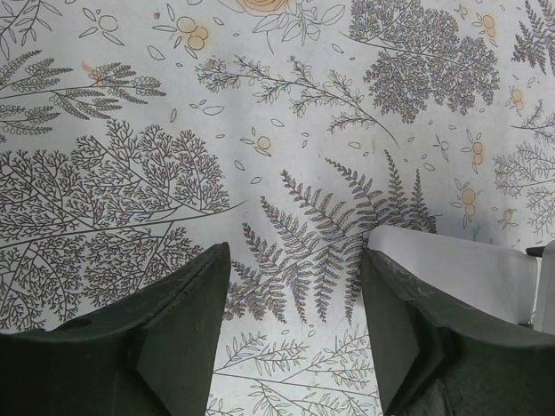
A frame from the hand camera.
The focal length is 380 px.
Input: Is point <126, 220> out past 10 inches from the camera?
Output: No.
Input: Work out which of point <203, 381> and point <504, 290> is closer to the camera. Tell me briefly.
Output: The nearer one is point <203, 381>.
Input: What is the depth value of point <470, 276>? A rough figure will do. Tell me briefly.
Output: About 9 inches from the camera.
